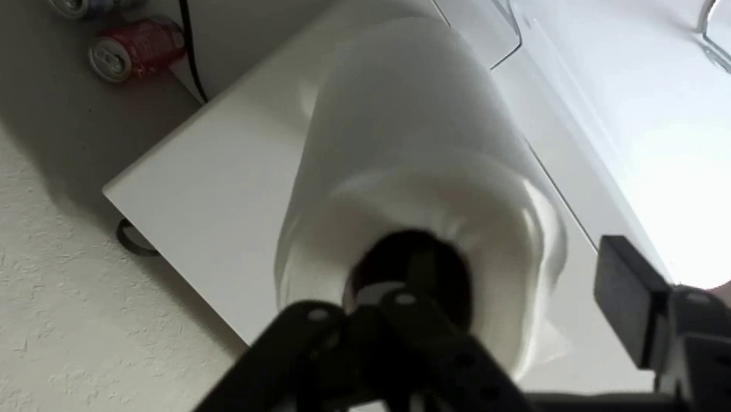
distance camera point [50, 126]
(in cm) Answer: It's 62.2 cm away.
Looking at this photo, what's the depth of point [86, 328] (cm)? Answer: Depth: 53.5 cm.
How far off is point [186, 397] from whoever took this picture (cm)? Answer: Around 57.7 cm.
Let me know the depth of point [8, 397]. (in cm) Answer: 46.2 cm or so.
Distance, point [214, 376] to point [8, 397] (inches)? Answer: Best guess: 7.7 in.
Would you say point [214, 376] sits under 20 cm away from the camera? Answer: no
